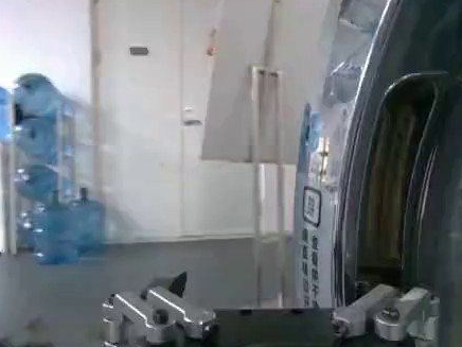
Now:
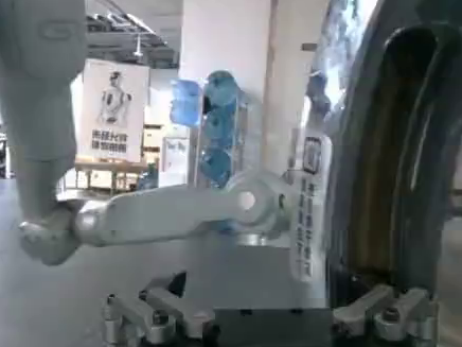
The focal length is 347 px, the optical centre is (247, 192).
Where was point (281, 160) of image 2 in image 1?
[123, 172]
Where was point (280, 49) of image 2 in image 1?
[105, 52]
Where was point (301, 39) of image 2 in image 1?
[128, 42]
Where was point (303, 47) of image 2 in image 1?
[132, 51]
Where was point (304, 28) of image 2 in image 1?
[130, 30]
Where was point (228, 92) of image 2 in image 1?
[45, 99]
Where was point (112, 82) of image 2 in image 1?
out of view
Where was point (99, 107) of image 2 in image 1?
out of view
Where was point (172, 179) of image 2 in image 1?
out of view
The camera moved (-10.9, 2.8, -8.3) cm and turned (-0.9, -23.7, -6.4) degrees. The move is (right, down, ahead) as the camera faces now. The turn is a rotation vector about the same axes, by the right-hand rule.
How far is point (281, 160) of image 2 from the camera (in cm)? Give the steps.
In image 1: (123, 172)
Lens distortion: small
Without the rotation = (123, 172) rotated by (0.9, 23.7, 6.4) degrees = (274, 163)
Parallax in x = 274 - 281 = -7 px, too small to triangulate
Depth ~ 338.1 cm
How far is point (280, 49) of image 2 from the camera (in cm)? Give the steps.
In image 1: (105, 52)
Lens distortion: small
Without the rotation = (105, 52) rotated by (0.9, 23.7, 6.4) degrees = (271, 49)
Parallax in x = 271 - 280 = -9 px, too small to triangulate
Depth ~ 330.1 cm
